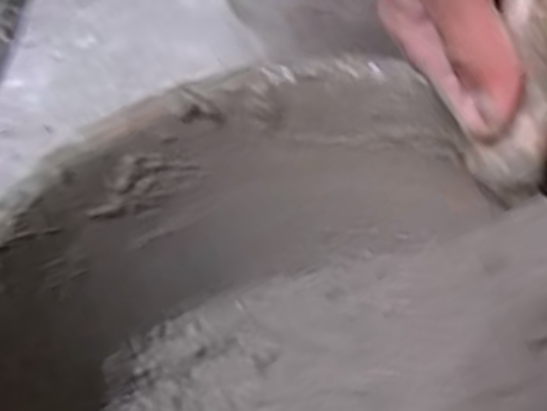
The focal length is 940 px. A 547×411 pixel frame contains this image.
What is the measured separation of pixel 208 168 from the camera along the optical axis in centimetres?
40.4

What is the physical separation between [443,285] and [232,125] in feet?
0.496

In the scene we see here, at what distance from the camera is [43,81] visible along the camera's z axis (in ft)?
2.212

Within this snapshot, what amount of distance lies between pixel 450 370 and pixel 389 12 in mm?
120

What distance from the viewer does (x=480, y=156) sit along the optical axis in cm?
29.5

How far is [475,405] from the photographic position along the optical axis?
25.4cm

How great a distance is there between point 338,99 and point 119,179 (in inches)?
3.66

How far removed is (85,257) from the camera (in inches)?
15.18

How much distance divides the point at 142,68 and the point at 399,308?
1.409ft

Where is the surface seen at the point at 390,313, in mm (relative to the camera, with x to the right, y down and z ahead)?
(36, 33, 284)

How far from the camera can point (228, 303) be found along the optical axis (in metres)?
0.432

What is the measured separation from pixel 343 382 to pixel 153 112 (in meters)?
0.157

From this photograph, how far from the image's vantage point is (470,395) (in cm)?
25.4

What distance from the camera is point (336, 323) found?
305mm

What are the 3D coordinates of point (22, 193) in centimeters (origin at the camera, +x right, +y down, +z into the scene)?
(-9.0, -0.4, 36.4)

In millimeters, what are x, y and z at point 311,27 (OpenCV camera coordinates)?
(22, -99, 528)

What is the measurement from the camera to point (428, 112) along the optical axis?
1.254ft

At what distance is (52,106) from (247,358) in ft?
1.183
